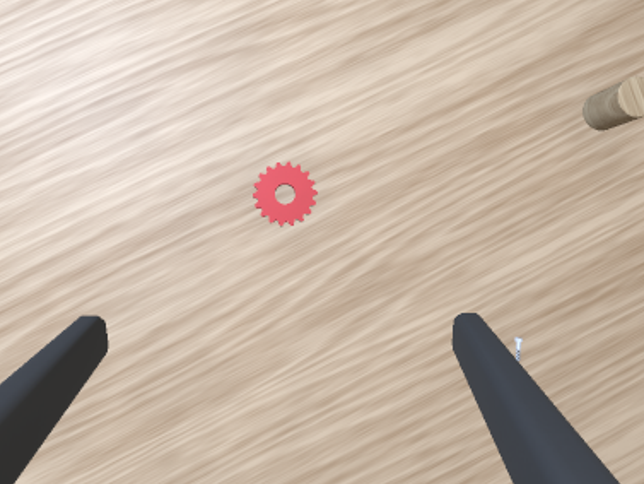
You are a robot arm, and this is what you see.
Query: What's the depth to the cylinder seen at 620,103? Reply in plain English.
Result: The distance between the lens and the cylinder seen at 620,103 is 35.2 cm.
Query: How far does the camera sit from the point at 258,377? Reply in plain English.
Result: The range from the camera to the point at 258,377 is 37.5 cm.
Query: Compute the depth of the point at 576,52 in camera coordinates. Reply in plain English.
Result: Relative to the camera, the point at 576,52 sits at a depth of 39.4 cm.
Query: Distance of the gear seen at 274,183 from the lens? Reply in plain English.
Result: The camera is separated from the gear seen at 274,183 by 36.9 cm.
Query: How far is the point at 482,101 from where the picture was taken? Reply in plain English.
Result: The camera is separated from the point at 482,101 by 38.9 cm.
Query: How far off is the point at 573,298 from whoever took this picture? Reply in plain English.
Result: In this image, the depth of the point at 573,298 is roughly 39.3 cm.
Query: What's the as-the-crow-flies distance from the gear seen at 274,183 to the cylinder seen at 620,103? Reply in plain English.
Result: Between the gear seen at 274,183 and the cylinder seen at 620,103, the distance is 23.8 cm.
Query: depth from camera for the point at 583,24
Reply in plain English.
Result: From the viewpoint of this photo, the point at 583,24 is 39.5 cm away.
